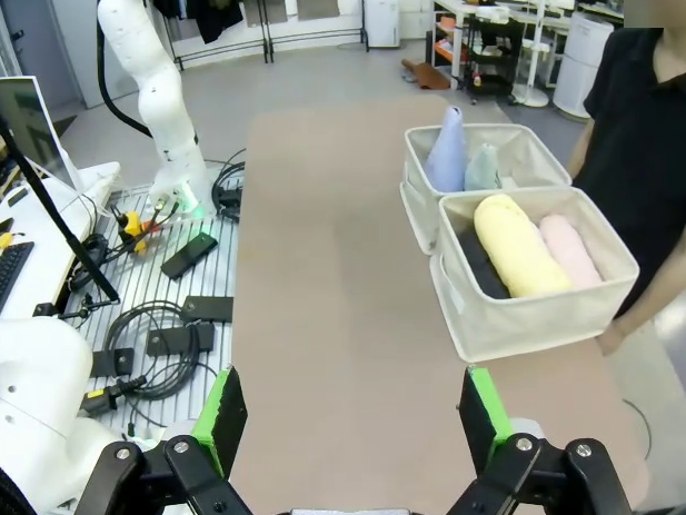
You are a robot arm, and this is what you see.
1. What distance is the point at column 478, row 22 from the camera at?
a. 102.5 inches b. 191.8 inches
a
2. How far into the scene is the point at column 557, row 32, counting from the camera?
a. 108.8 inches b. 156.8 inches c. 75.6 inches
a
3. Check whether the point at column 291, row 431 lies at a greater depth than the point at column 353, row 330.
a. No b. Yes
a
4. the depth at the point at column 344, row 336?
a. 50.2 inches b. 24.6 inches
b
